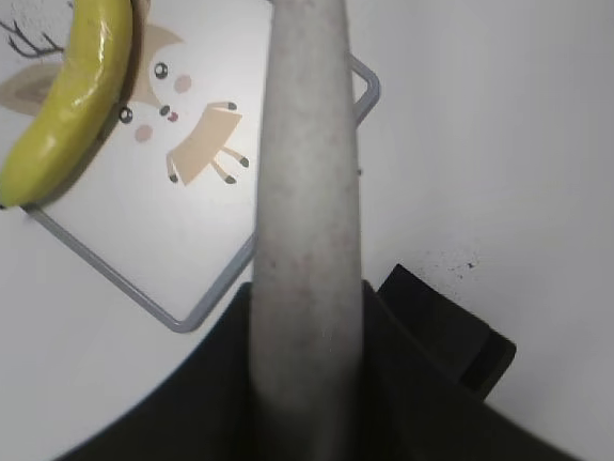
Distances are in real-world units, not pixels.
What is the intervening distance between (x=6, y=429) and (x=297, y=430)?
0.386 meters

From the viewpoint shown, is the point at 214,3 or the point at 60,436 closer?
the point at 214,3

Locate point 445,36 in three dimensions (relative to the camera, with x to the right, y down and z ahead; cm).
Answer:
(9.4, -13.1, 35.1)

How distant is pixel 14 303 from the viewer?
379mm

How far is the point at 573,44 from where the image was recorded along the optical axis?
34.6 centimetres

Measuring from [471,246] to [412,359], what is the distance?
0.290 metres

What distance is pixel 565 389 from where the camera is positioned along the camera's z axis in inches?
14.11

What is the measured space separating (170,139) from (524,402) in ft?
0.987

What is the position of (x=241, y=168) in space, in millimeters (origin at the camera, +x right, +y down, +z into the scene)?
(-45, -43, 360)

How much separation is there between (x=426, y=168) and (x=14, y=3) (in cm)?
30.6

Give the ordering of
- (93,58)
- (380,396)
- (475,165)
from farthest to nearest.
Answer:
(475,165), (93,58), (380,396)

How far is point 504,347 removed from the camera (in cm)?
24.9

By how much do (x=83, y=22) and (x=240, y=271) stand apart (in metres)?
0.188

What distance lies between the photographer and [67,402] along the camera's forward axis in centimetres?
38.1

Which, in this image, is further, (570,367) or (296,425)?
(570,367)

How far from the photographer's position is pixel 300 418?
0.082 metres

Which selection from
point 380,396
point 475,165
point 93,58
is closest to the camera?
point 380,396

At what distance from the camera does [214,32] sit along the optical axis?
1.165 ft

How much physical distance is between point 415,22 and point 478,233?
5.87 inches

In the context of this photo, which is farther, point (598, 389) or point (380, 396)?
point (598, 389)

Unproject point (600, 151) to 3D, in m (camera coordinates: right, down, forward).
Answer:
(0.196, -0.053, 0.349)

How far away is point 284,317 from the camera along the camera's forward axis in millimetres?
82

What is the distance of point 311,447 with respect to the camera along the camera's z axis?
0.082 meters
